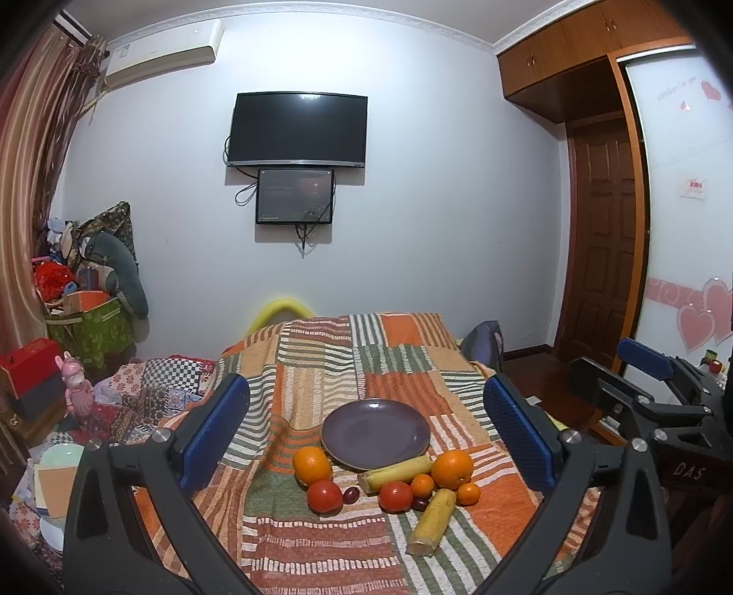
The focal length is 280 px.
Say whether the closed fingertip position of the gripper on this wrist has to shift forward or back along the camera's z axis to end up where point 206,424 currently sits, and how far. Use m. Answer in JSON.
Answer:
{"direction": "back", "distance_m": 0.055}

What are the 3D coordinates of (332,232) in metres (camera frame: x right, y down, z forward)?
(-0.189, -0.337, 1.481)

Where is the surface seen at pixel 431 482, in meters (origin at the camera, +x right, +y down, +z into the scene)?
(0.088, 0.258, 0.318)

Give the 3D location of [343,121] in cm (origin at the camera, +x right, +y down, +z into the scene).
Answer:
(-12.8, -92.1, 128.3)

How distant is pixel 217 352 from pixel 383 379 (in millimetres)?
1223

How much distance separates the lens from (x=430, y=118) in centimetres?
145.3

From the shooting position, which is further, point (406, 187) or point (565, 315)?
point (565, 315)

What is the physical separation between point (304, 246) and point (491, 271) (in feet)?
4.024

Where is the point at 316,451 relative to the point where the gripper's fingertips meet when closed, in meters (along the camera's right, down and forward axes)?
(-0.074, 0.193, 0.233)

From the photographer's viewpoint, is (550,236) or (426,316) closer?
(426,316)

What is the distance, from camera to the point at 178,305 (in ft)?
4.399

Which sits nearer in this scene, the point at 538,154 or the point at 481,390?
the point at 481,390

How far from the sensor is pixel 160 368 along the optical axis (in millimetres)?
762

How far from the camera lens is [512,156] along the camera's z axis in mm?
1645

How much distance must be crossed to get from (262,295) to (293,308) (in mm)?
189

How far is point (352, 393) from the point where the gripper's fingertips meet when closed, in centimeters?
49.0

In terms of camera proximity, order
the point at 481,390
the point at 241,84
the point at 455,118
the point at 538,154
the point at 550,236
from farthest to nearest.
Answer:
the point at 550,236
the point at 538,154
the point at 455,118
the point at 241,84
the point at 481,390

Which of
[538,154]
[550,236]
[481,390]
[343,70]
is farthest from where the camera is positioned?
[550,236]

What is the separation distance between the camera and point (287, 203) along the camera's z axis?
4.308 feet

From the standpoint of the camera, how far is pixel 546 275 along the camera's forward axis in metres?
1.952

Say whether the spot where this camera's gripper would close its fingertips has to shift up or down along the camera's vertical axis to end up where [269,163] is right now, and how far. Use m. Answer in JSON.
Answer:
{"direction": "up", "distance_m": 0.701}

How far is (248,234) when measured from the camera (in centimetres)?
136.9

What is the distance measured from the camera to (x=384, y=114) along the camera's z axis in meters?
1.389

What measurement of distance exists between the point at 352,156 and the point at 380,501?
1448 millimetres

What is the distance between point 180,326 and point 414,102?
1.933m

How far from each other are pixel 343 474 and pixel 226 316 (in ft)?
4.294

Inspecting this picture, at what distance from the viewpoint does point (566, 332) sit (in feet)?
6.215
